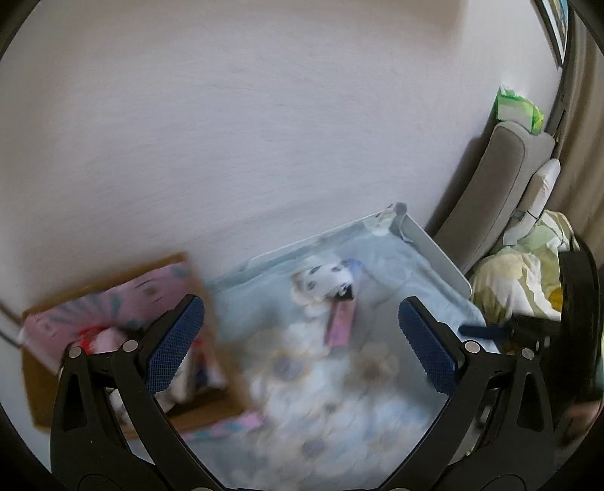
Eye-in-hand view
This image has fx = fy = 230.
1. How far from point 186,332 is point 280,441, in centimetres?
26.4
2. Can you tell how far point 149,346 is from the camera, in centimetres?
6.6
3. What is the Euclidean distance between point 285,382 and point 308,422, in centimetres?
6.9
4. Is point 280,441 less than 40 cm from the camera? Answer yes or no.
Yes
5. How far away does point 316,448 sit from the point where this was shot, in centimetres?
22.8
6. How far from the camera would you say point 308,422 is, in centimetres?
25.1
